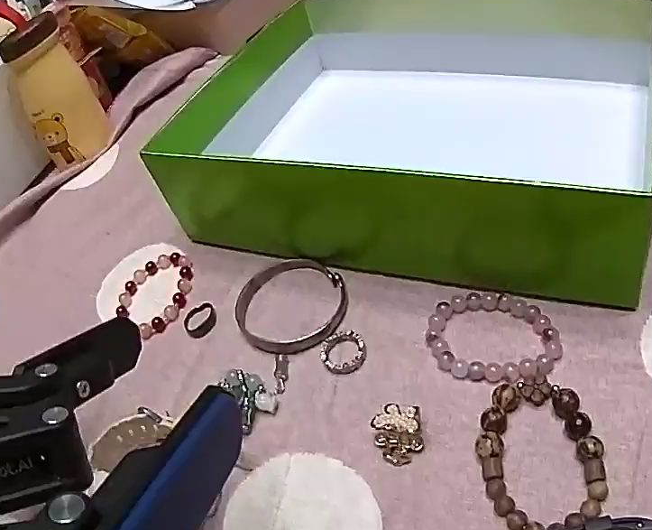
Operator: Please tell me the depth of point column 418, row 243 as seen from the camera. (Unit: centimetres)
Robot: 26.1 cm.
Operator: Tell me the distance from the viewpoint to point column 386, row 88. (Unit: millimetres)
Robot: 415 mm.
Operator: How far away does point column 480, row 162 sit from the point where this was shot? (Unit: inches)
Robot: 13.0 in.
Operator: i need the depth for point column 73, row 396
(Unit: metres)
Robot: 0.144 m.
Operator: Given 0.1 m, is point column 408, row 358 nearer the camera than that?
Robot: No.
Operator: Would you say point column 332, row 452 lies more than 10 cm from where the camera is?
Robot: Yes.
